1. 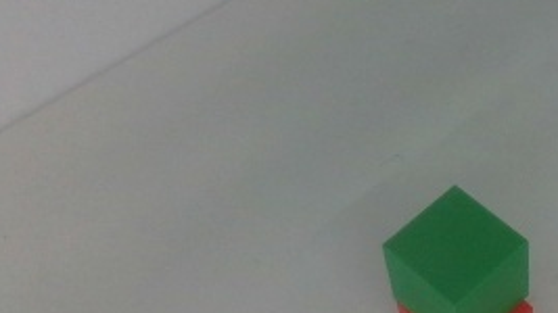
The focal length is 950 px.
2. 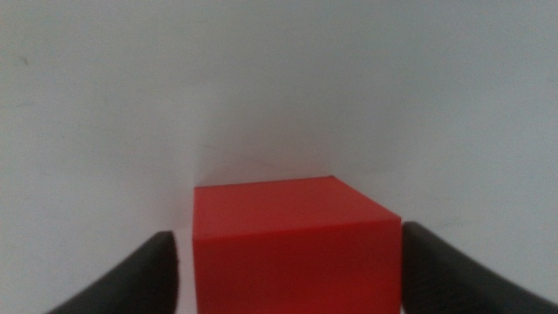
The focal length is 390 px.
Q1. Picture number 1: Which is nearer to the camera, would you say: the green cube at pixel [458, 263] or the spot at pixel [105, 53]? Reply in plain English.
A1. The green cube at pixel [458, 263], by the look of it.

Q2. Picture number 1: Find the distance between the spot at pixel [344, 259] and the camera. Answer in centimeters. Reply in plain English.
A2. Maybe 59.2 centimetres.

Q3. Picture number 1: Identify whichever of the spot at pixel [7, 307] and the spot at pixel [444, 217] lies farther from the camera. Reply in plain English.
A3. The spot at pixel [7, 307], I'd say.

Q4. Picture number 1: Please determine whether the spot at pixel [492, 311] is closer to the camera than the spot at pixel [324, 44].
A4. Yes.

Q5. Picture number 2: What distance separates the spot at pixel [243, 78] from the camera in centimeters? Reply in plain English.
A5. It's 13.5 centimetres away.

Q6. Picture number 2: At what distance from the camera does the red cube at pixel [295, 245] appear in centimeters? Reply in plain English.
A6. 9.8 centimetres, roughly.

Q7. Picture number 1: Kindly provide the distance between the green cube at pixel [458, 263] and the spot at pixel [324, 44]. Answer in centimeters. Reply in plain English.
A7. Just about 32.3 centimetres.

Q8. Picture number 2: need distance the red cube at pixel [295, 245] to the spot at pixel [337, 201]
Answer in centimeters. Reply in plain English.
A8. Just about 2.8 centimetres.

